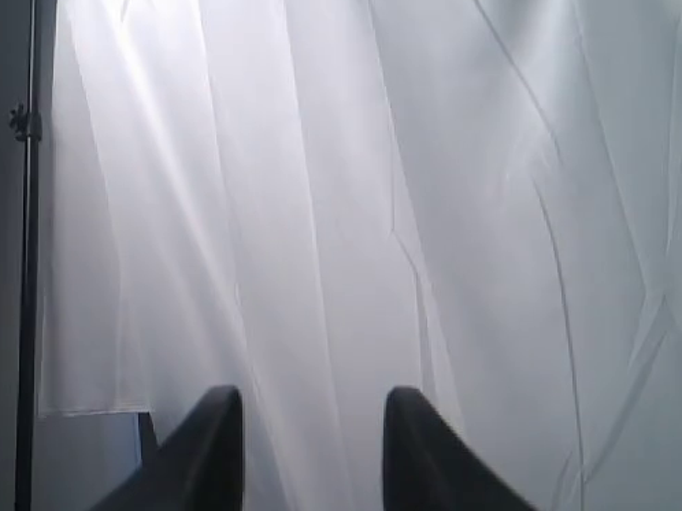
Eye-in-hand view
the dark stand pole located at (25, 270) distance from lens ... 916 mm
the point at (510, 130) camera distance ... 882 mm
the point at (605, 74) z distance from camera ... 881 mm
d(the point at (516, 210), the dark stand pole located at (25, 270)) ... 663 mm
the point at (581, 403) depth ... 816 mm
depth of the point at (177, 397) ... 866 mm
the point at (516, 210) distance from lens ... 859 mm
